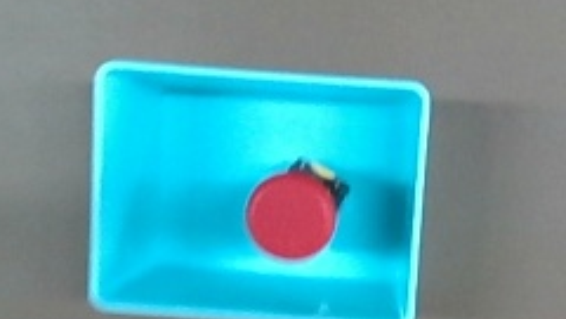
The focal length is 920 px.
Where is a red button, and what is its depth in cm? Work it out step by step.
Pixel: (288, 216)
Opposite edges: (246, 216), (336, 216)
Size in the image = 336 − 246 = 90 px
Real size ≈ 3.8 cm
Depth = focal length × real size ÷ size in the image = 920 × 3.8 ÷ 90 = 38.8 cm
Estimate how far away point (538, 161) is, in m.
0.458
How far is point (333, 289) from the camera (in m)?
0.453
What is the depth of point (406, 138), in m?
0.456
